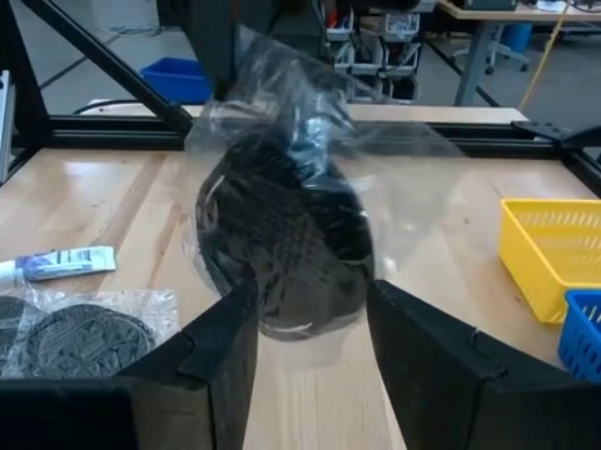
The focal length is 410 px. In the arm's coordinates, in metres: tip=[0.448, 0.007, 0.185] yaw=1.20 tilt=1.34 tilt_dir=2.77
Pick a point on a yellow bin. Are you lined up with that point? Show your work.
Yellow bin: pixel (577, 244)
Going straight down, the gripper lands at: (310, 313)
Error right in the image ≈ 0.284 m
Error up in the image ≈ 0.230 m
Image right, in the arm's axes = (cos(yaw), sin(yaw)) = (cos(1.20), sin(1.20)) = (0.362, 0.932)
Image up, in the arm's axes = (-sin(yaw), cos(yaw)) = (-0.932, 0.362)
Move = error right × image right + error up × image up = 0.284 × (0.362, 0.932) + 0.230 × (-0.932, 0.362) = (-0.112, 0.348) m
New position = tip + move = (0.448, 0.007) + (-0.112, 0.348) = (0.336, 0.355) m
Length of the move = √((-0.112)² + 0.348²) = 0.366 m
Lined up (within 0.02 m)? 0.366 ≥ 0.02, so no
